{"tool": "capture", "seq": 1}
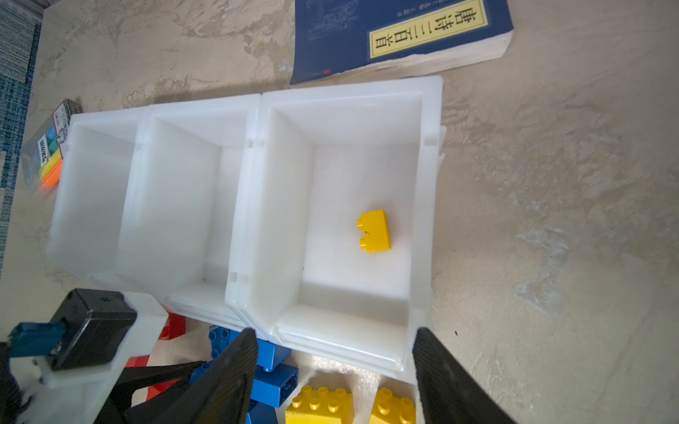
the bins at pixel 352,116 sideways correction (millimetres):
right by 14
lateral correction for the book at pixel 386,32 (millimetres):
right by 48
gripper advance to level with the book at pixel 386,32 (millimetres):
197
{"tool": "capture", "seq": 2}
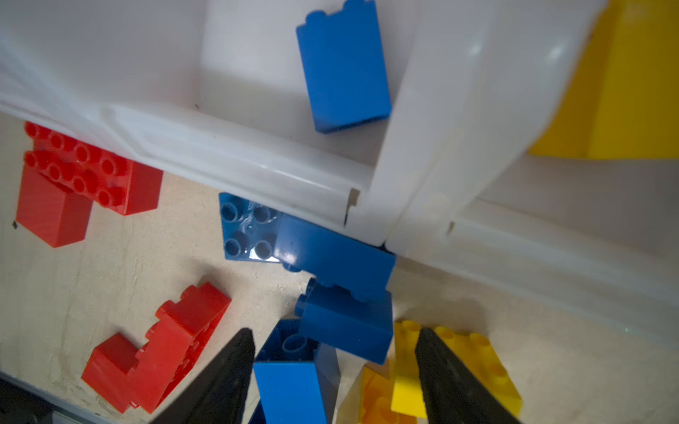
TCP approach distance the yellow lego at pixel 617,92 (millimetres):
13
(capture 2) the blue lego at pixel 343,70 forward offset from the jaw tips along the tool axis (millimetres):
46
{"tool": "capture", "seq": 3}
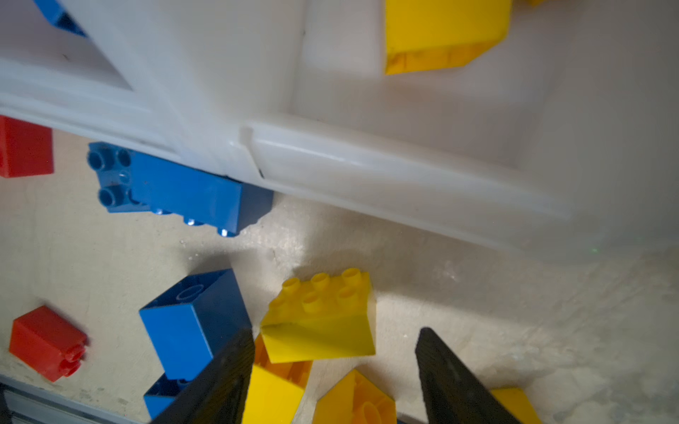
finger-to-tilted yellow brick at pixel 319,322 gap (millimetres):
10
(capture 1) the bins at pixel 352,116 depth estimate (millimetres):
173
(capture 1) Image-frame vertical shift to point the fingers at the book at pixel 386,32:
up
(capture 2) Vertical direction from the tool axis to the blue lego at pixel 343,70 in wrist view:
up
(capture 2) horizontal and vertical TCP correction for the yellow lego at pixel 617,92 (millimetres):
right by 82 / up by 85
